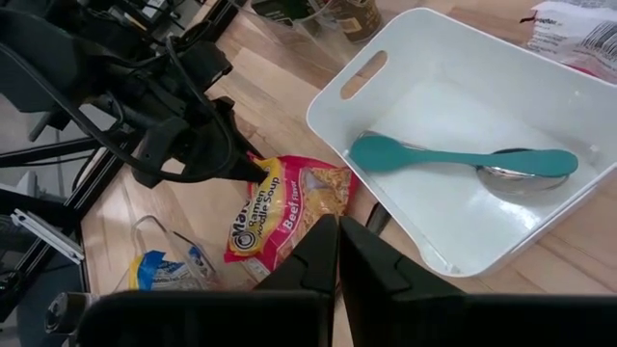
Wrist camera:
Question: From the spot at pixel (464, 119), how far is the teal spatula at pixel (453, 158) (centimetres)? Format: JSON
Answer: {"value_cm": 5.2}

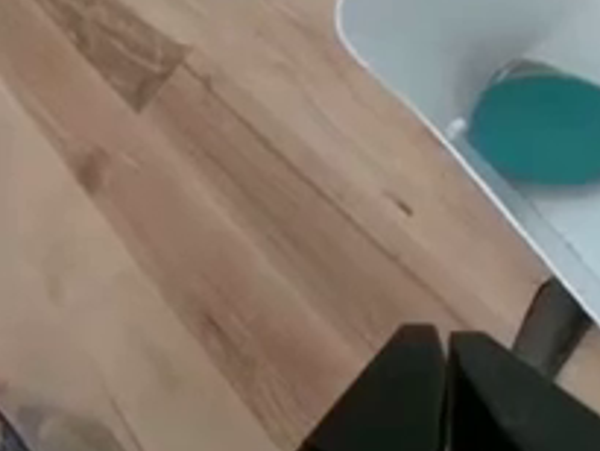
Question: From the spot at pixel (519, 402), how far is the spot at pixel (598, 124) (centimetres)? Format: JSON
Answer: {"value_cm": 23.1}

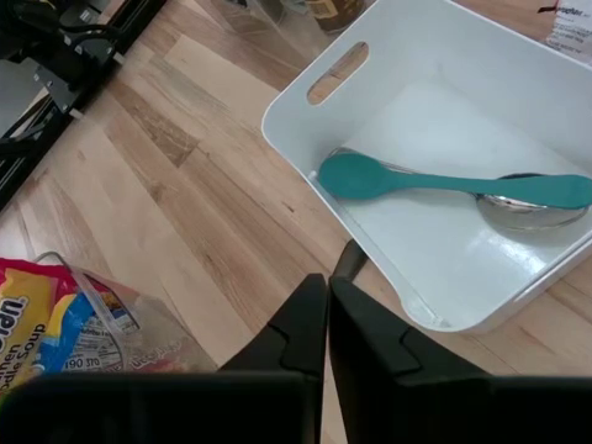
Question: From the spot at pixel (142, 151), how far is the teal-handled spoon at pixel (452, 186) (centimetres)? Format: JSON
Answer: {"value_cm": 37.5}

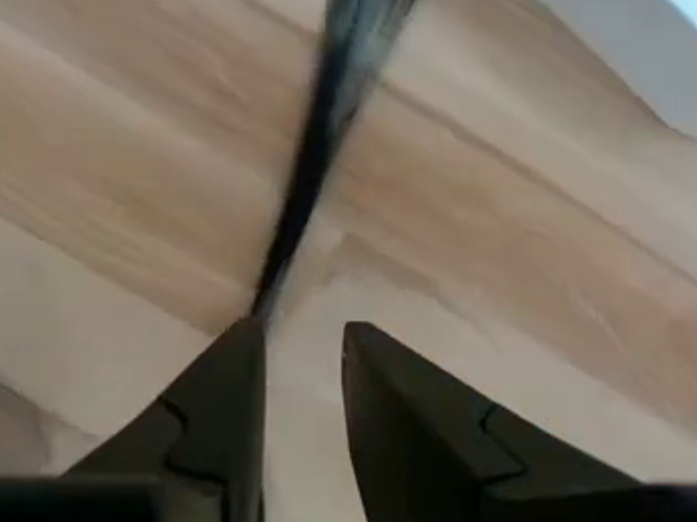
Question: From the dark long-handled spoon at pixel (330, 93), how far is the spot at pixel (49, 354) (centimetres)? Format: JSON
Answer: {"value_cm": 10.1}

